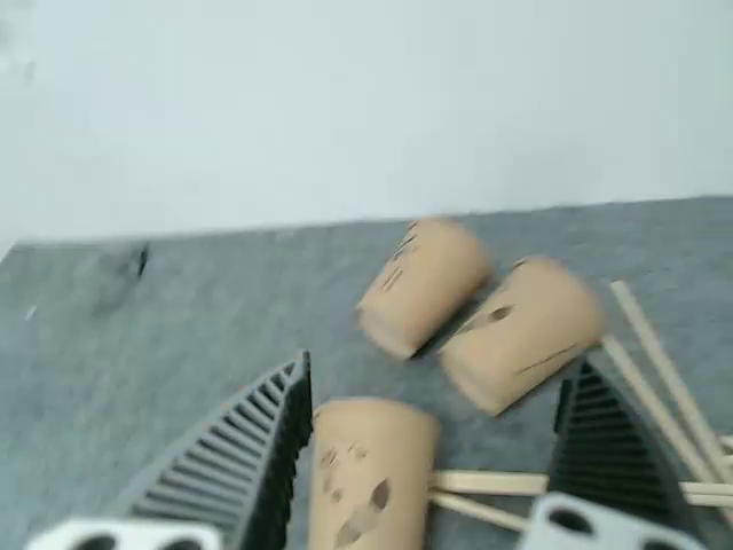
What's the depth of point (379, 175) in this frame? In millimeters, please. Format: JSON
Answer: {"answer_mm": 496}
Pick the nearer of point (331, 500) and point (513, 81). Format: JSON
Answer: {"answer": "point (331, 500)"}
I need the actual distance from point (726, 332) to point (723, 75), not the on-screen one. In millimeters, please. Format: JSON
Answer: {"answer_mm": 190}
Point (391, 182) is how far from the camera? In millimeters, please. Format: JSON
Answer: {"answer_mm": 499}
